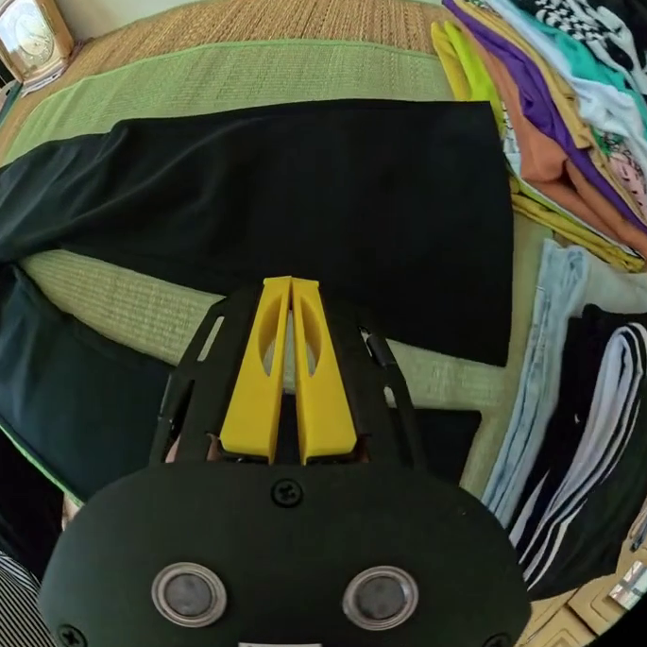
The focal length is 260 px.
Question: Can you tell how far pixel (160, 92) is from the camera (mm)? Reply in plain English.
Answer: About 242 millimeters.

Question: Tell me the distance between the camera and pixel (479, 149). (Unit: mm) Reply in plain English.
Answer: Around 207 millimeters.

Question: For this image, determine the depth of pixel (513, 403). (Unit: mm) Reply in plain English.
Answer: The depth is 212 millimeters.

Question: Checking: how far is pixel (438, 378) from my camera right now (mm)? Reply in plain English.
Answer: Close to 215 millimeters.

